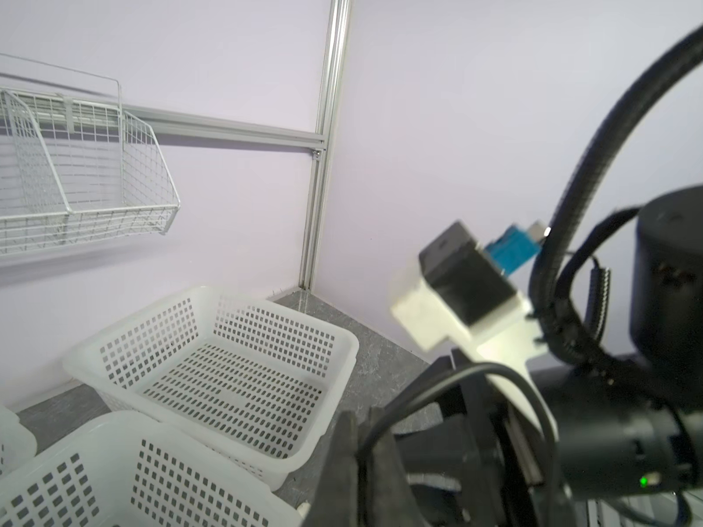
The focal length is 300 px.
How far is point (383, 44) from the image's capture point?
0.644m

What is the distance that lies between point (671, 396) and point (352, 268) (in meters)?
0.710

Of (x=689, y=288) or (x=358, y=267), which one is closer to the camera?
(x=689, y=288)

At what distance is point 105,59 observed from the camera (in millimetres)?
393

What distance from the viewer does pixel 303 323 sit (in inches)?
21.90

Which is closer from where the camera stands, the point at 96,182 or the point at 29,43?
the point at 29,43

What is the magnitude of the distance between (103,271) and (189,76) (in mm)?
327

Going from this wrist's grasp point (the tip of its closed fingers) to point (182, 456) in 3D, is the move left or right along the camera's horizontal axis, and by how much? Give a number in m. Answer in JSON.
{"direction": "left", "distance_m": 0.175}

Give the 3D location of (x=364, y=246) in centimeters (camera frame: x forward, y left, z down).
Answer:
(78.4, -3.5, -4.3)

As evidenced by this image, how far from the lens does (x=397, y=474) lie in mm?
68

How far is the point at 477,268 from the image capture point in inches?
4.36

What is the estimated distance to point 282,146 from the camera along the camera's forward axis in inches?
27.11

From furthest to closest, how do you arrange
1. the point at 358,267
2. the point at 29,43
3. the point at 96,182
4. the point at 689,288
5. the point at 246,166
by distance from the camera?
1. the point at 358,267
2. the point at 246,166
3. the point at 96,182
4. the point at 29,43
5. the point at 689,288

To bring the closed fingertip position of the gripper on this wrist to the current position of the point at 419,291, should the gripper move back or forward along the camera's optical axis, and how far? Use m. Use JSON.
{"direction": "forward", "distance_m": 0.021}

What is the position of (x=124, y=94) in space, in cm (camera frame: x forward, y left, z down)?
(42.1, 32.1, -22.5)

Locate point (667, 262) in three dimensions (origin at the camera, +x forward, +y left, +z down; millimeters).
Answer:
(105, -114, 0)

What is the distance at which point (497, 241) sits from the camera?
0.124 metres

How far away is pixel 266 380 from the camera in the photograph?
542 millimetres

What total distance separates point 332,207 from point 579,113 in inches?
21.63

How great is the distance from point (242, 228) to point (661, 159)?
768 mm

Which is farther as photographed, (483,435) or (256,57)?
(256,57)

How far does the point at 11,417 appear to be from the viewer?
0.314 m

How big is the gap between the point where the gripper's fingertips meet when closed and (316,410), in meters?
0.451

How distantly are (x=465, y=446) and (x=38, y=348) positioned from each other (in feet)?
2.004

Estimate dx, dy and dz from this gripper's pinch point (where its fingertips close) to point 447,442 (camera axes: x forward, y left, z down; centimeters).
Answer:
(4.7, -4.5, 3.0)

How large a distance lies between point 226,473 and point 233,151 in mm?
515

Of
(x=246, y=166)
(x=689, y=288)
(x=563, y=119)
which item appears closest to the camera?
(x=689, y=288)
